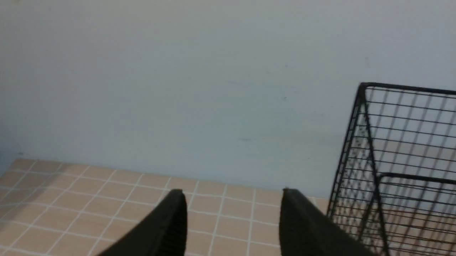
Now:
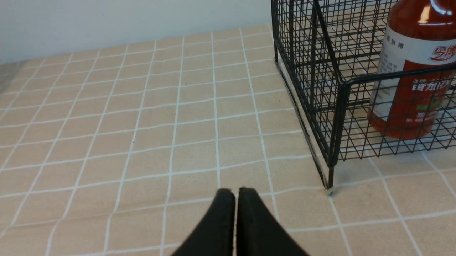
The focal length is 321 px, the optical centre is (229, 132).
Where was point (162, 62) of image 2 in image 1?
[198, 214]
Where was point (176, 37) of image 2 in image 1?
[218, 184]
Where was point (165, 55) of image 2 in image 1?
[202, 205]
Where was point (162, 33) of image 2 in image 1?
[206, 176]
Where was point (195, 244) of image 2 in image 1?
on the gripper
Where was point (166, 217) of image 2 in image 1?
out of view
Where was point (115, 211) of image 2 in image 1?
out of view
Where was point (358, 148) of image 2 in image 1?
out of view
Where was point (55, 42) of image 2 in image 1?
[103, 156]
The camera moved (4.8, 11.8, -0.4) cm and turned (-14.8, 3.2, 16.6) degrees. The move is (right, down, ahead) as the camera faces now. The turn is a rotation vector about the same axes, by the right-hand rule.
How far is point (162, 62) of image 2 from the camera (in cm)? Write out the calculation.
Same point in image 1: (198, 214)
Lens distortion: small
With the camera's turn undone = (198, 214) rotated by (14.8, -3.2, -16.6) degrees = (194, 138)
Shift in y = 138 - 62 = 76 px
Pixels from centre = 138 - 132 = 6 px
Depth = (focal length · move down - pixels from centre · move ahead) / shift = (321 · 11.8 - 6 · (-0.4)) / 76 = (3787.8 - (-2.4)) / 76 = 3790.2 / 76 = 49.9 cm
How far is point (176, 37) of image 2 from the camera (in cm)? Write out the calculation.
Same point in image 1: (218, 184)
Lens distortion: small
With the camera's turn undone = (218, 184) rotated by (14.8, -3.2, -16.6) degrees = (204, 105)
Shift in y = 105 - 37 = 68 px
Pixels from centre = 105 - 132 = -27 px
Depth = (focal length · move down - pixels from centre · move ahead) / shift = (321 · 11.8 - (-27) · (-0.4)) / 68 = (3787.8 - 10.8) / 68 = 3777 / 68 = 55.5 cm
